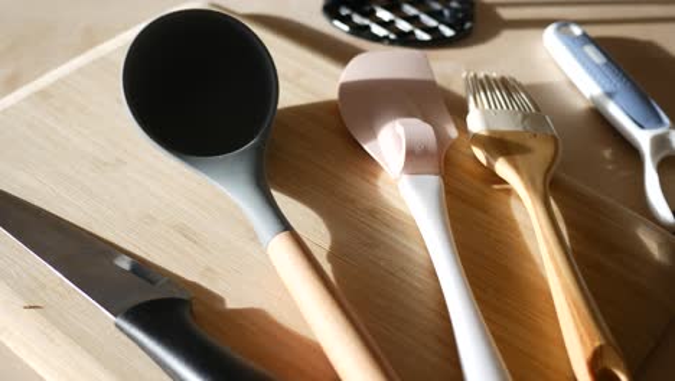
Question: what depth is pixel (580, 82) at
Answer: It's roughly 71.2 cm from the lens.

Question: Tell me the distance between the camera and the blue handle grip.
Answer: That's 69.9 cm.

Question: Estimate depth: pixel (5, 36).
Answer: It's about 73.5 cm away.

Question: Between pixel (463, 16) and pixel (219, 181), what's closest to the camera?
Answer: It looks like pixel (219, 181) is nearer.

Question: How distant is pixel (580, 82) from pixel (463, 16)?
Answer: That's roughly 9.4 cm.

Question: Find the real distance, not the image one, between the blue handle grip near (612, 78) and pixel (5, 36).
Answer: The distance is about 36.7 cm.

